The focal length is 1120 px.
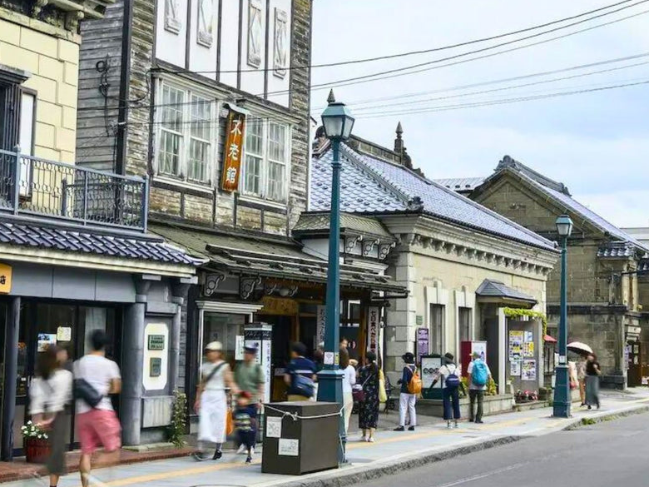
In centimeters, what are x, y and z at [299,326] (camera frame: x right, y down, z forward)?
(-54, 184, 2503)

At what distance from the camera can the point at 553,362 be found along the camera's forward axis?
134 ft

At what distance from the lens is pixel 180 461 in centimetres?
1727

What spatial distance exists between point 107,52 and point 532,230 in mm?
37220

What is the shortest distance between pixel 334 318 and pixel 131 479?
13.8 feet

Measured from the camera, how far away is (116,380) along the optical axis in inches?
525

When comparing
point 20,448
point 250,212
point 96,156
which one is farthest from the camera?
point 250,212

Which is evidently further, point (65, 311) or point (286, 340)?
point (286, 340)

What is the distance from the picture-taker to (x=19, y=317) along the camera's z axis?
1608 centimetres

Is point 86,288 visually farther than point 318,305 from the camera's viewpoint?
No

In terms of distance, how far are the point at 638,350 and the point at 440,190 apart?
24760 millimetres

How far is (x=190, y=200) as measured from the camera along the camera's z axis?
21.3m

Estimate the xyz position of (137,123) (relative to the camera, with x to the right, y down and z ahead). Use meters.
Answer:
(-3.32, -2.13, 19.86)

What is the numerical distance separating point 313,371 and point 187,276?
8.55 ft

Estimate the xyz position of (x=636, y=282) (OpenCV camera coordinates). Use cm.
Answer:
(1586, 198, 5719)

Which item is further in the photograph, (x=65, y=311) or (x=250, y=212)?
(x=250, y=212)

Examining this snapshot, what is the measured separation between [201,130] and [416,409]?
1046 centimetres

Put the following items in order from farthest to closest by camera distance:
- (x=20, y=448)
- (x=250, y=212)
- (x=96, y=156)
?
(x=250, y=212) → (x=96, y=156) → (x=20, y=448)

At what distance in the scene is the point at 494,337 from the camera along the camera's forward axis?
34.3 metres

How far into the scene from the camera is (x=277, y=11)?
2433 centimetres

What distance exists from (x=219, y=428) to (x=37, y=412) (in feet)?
14.5

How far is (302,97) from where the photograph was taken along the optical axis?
25277 millimetres

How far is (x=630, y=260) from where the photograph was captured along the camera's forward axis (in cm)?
5275
